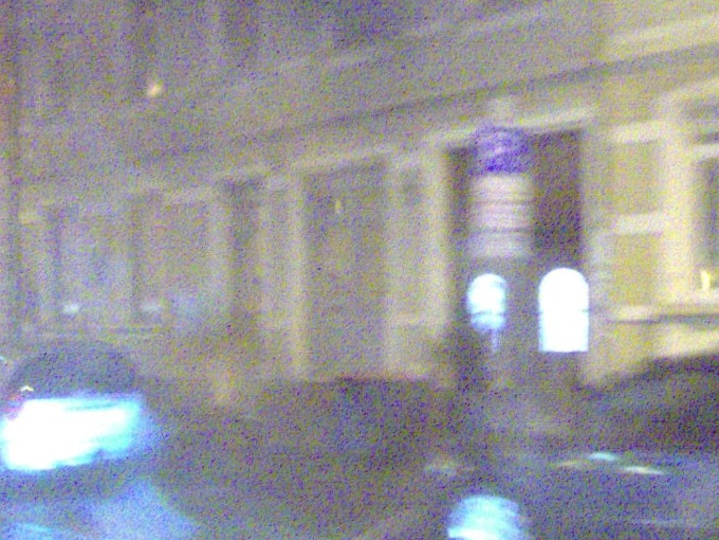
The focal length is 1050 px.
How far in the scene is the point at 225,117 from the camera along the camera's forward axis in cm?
1674

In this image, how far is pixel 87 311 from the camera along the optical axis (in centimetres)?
1944

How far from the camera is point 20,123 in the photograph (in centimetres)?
2152

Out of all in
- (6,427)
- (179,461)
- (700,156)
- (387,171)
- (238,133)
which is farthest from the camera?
(238,133)

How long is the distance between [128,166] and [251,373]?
4184mm

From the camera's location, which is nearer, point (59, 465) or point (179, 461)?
point (59, 465)

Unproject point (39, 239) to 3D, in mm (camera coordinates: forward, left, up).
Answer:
(20778, 5603, 503)

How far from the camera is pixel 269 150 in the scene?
52.0 feet

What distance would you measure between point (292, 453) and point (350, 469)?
2.18 m

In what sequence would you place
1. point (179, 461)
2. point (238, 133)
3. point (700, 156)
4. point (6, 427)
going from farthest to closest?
point (238, 133) > point (179, 461) > point (6, 427) > point (700, 156)

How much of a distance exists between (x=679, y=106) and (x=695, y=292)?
6.26 feet

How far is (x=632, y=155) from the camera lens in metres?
11.1

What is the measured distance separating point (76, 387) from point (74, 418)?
0.34 m

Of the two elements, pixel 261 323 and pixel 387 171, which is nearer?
pixel 387 171

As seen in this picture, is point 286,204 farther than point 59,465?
Yes

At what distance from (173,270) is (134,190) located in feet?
5.51

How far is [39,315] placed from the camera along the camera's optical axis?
20.7m

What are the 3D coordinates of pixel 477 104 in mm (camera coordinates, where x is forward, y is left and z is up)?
(12828, -1446, 1943)

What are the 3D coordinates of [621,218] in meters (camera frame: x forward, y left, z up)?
(11.22, -2.85, 0.56)

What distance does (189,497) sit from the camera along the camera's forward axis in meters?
11.5

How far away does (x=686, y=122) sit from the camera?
35.7ft

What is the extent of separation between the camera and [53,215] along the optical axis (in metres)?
20.6

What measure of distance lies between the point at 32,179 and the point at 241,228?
5.44 metres
